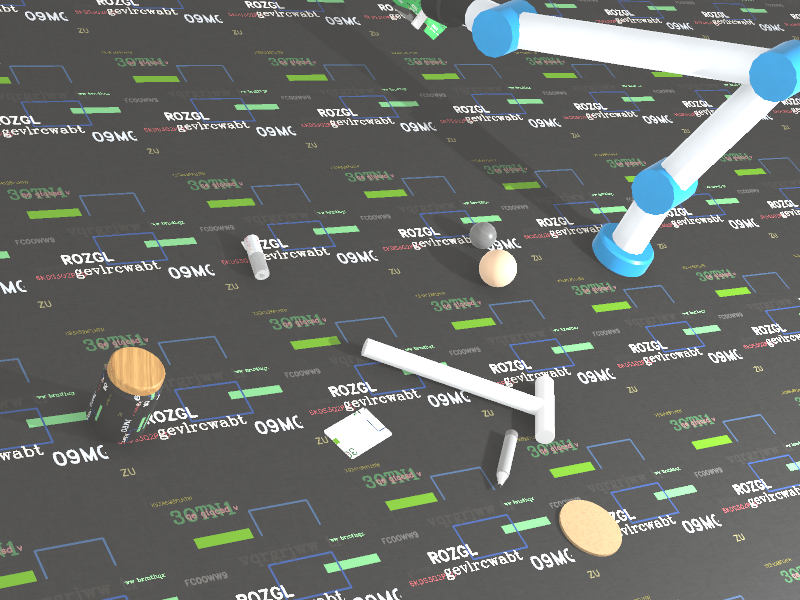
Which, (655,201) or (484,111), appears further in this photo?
(484,111)

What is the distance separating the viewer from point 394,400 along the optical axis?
226.6 cm

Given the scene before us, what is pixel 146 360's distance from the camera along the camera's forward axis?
199.3cm

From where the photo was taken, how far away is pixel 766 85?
242.2 cm

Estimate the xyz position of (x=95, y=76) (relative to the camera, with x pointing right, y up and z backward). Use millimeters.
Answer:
(-455, 334, -2520)

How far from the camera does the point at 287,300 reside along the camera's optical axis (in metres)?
2.33

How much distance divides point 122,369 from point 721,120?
3.348 ft

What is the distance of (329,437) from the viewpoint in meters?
2.17

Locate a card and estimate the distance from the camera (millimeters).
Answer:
[357,433], 2191 millimeters

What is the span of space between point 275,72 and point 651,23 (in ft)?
3.19

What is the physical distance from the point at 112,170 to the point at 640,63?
789 mm

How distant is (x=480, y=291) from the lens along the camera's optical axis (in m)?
2.51

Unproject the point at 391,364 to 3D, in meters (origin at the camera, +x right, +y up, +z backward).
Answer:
(-0.012, -0.088, -2.302)

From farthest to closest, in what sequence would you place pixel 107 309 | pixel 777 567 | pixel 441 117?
pixel 441 117 > pixel 777 567 > pixel 107 309

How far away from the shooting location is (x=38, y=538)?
187.3 cm

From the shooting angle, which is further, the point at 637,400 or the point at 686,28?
the point at 686,28

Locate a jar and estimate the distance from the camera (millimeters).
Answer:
(126, 394), 1964 millimeters

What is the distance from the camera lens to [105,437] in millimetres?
2007

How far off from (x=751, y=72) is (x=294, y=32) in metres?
0.80
